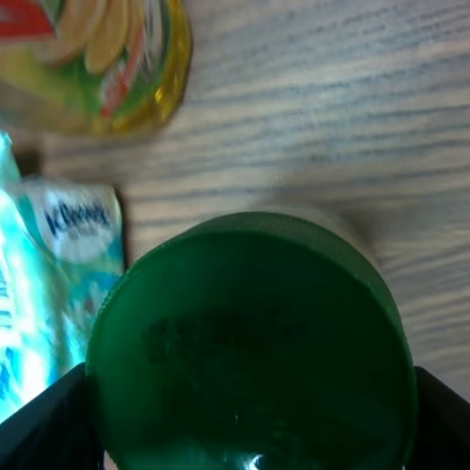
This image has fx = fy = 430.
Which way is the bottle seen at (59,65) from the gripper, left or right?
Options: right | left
left
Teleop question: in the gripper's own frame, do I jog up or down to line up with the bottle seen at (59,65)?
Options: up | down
up
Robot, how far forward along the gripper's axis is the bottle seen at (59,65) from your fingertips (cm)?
2.8 cm
